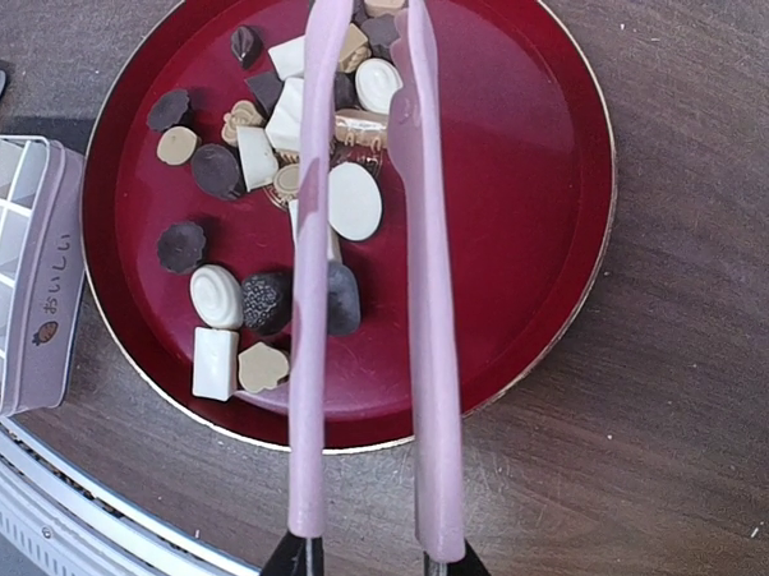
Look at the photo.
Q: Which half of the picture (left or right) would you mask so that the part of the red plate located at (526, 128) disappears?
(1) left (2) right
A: 2
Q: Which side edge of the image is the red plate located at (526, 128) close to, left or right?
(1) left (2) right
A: 2
